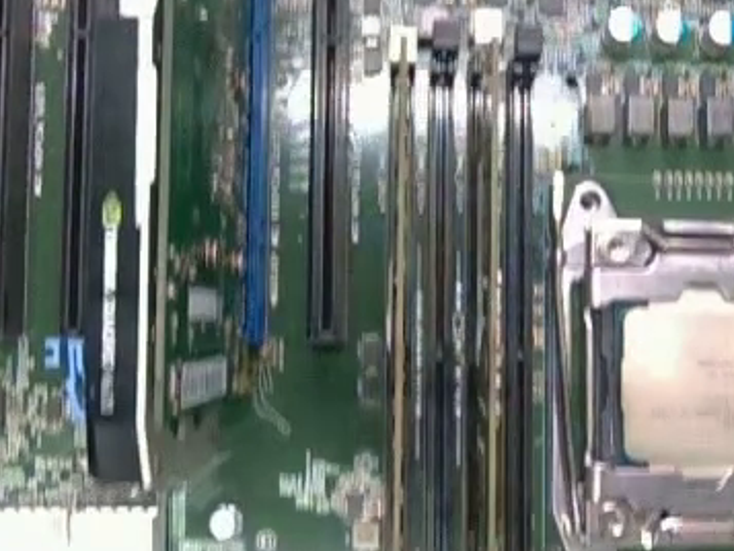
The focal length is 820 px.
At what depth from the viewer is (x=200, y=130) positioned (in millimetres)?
162

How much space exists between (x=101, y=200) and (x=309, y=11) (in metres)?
0.096

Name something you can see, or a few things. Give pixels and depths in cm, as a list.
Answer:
- socket [700,387]: 19.8 cm

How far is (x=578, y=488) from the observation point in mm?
202

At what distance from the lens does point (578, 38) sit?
0.214 m

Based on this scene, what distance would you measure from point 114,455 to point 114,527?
0.221 ft

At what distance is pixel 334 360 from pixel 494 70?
0.276ft

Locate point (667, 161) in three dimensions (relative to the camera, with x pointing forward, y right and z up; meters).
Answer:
(0.210, 0.079, 0.030)

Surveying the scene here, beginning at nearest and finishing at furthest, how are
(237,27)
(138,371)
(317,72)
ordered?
(138,371) → (237,27) → (317,72)

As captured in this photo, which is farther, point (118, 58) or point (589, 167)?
point (589, 167)

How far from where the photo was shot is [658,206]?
20.9 centimetres

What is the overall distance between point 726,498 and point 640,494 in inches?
0.88

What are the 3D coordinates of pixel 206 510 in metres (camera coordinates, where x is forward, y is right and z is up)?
(0.210, -0.040, -0.060)

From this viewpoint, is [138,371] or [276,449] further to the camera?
[276,449]

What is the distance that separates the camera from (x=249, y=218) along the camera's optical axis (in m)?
0.204

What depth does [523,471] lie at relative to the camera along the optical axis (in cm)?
20.4

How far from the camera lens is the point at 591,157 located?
21.1 cm

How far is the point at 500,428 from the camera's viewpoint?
205 mm
